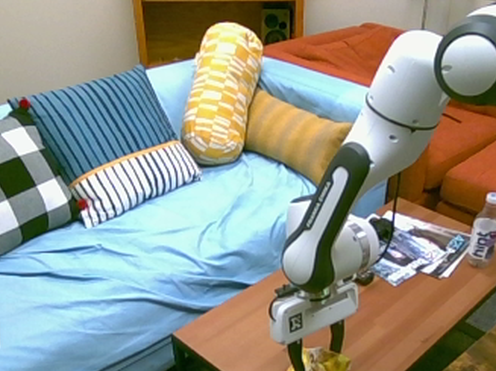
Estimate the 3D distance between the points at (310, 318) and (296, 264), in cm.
19.6
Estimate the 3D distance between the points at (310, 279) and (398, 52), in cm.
35.1
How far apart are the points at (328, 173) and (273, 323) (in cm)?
31.9
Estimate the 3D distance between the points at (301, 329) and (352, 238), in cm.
21.5
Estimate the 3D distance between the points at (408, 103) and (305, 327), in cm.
46.0
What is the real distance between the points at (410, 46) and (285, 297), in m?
0.476
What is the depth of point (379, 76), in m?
0.830
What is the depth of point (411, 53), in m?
0.786
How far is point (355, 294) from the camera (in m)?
1.165
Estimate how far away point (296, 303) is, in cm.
107.4
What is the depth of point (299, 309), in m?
1.081
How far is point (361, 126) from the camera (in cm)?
85.9
